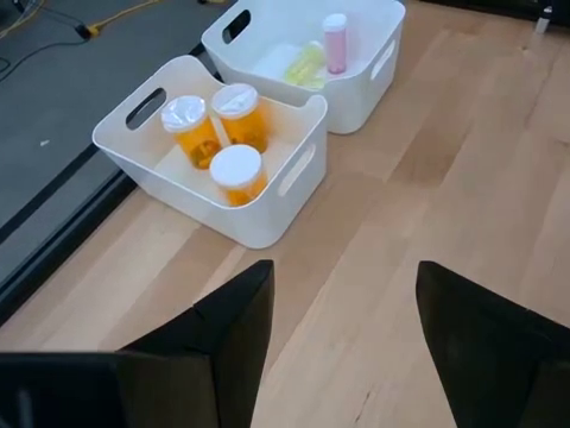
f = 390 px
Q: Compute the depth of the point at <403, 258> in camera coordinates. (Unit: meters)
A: About 0.332 meters.
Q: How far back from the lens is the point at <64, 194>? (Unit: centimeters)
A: About 177.3 centimeters.
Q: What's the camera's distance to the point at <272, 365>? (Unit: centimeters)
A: About 30.2 centimeters.
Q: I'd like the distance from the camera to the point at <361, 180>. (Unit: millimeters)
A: About 387 millimeters.
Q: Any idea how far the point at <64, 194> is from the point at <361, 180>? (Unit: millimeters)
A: About 1745 millimeters.
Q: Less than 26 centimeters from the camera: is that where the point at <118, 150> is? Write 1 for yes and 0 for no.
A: 0
